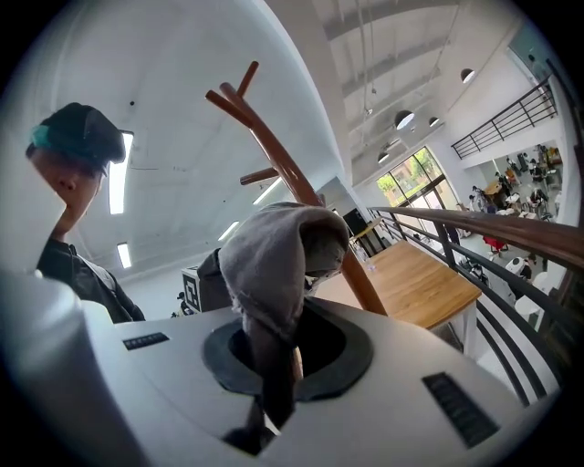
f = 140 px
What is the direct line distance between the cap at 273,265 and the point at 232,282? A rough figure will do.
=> 0.03 m
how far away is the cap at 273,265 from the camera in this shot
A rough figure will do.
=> 0.08 m
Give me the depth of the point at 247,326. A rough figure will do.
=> 0.06 m
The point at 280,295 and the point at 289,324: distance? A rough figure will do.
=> 0.02 m
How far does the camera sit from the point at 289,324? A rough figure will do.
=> 0.07 m
